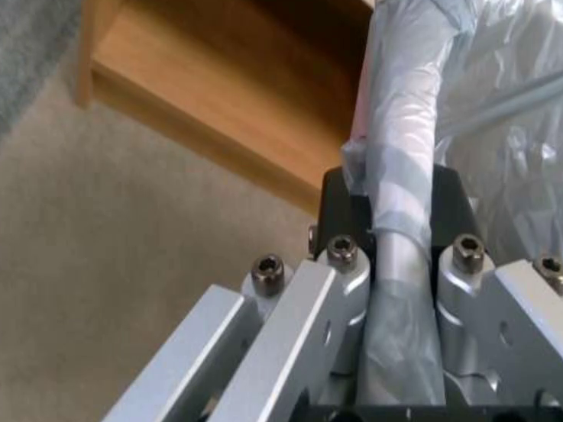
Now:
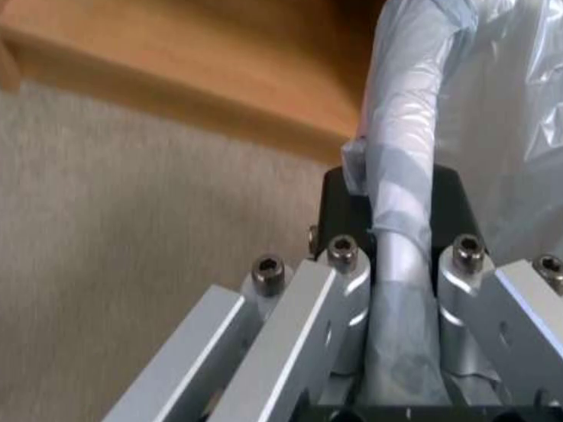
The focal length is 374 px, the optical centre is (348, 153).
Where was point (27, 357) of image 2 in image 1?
[76, 340]
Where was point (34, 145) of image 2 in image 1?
[97, 158]
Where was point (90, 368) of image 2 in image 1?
[124, 361]
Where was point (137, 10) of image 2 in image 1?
[198, 65]
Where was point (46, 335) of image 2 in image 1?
[93, 324]
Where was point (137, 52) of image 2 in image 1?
[195, 101]
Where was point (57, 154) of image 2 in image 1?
[114, 169]
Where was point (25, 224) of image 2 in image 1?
[84, 225]
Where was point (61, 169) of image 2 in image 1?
[116, 183]
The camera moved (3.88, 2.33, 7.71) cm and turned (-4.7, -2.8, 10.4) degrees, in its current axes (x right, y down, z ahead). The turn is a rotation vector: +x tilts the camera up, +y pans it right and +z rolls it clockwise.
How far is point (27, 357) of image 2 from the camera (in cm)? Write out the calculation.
Match in image 1: (76, 340)
Lens distortion: small, but non-square pixels can throw off triangulation
Depth ≈ 28.1 cm
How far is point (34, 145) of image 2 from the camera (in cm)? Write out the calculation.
Match in image 1: (97, 158)
Lens distortion: small
Corrected for the turn = (97, 158) rotated by (4.7, 2.8, -10.4) degrees = (125, 170)
Disparity in x = 125 - 34 = 91 px
Pixels from centre = 125 - 348 = -223 px
Depth = (focal length · move right - pixels from centre · move ahead) / disparity = (374 · 3.88 - (-223) · 7.71) / 91 = (1451.12 - (-1719.33)) / 91 = 3170.45 / 91 = 34.8 cm
